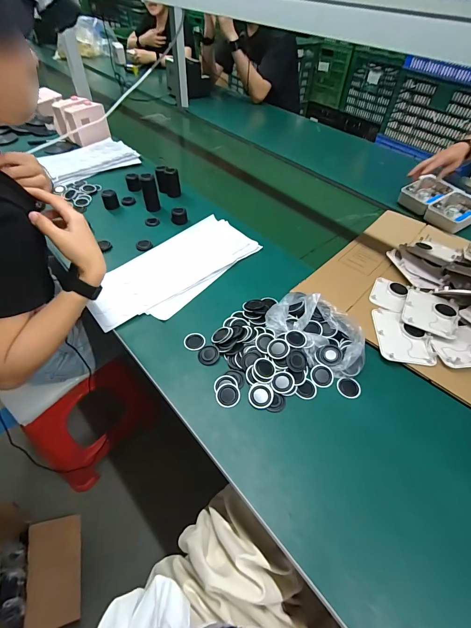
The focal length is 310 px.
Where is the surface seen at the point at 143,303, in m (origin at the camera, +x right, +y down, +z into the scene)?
(-0.188, -0.020, 0.620)

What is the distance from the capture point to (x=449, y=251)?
0.756 meters

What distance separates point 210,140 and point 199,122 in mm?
188

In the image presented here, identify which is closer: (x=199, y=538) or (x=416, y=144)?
(x=199, y=538)

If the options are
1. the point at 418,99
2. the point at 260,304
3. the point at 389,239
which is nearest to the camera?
the point at 260,304

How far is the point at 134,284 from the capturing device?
2.096 ft

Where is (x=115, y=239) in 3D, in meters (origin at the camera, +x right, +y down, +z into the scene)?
(-0.308, -0.190, 0.784)

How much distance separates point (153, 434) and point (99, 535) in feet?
1.085

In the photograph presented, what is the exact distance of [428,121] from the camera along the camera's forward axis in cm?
206.8

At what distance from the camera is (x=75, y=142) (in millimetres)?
1084

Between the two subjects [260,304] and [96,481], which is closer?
[260,304]

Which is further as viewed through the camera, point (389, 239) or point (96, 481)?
point (96, 481)

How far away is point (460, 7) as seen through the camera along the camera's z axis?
0.440 metres

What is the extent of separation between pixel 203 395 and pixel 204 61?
181.4 cm

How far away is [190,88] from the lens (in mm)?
1536

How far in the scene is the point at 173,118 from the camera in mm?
1525

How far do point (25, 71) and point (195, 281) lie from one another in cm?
42.3

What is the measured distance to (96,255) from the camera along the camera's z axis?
1.562 feet

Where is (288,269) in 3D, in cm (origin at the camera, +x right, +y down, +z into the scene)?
(12.6, -10.5, 72.5)

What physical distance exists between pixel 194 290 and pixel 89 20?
2454 millimetres

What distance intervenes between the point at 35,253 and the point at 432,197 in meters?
1.020

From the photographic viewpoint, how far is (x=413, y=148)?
2.208 meters

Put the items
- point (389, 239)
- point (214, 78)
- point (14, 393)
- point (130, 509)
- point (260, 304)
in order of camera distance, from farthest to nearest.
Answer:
point (214, 78), point (130, 509), point (389, 239), point (14, 393), point (260, 304)
